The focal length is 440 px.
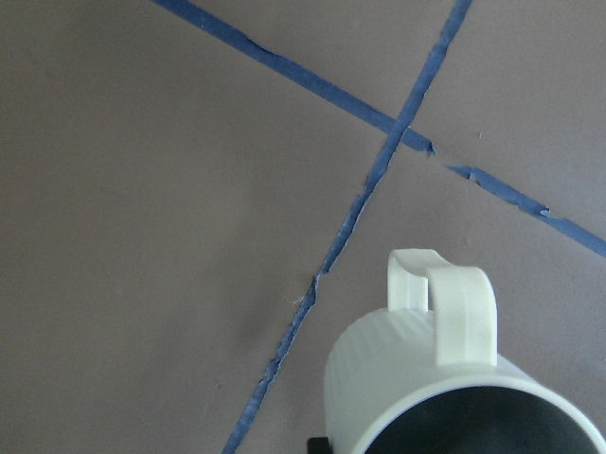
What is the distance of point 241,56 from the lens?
0.26 meters

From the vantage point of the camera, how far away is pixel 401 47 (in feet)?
0.89

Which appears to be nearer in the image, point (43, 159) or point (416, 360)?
point (416, 360)

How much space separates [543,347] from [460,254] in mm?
102

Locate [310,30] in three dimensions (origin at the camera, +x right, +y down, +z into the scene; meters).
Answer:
(0.004, -0.119, 0.264)

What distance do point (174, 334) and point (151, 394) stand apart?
1.80 inches

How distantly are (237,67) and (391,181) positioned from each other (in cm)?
11.9

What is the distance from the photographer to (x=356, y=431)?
12.3 cm

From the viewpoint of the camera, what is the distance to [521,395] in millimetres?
145

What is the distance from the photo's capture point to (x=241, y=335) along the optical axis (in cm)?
29.5

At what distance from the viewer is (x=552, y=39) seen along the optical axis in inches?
11.14

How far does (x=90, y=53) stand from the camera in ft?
0.82

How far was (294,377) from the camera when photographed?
0.30m

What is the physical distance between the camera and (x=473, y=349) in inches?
5.02

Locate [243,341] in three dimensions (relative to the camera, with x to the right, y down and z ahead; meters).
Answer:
(-0.040, 0.076, 0.297)

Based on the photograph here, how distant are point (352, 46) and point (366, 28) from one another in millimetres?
14

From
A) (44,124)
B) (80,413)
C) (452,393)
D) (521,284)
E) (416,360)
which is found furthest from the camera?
(521,284)

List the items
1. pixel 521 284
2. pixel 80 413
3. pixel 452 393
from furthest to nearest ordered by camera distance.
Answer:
pixel 521 284 → pixel 80 413 → pixel 452 393

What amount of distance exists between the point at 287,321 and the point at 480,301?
188mm

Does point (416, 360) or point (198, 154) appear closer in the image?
point (416, 360)

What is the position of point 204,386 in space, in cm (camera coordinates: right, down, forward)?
(-6.7, 10.7, 29.9)

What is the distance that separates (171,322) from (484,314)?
21.5cm
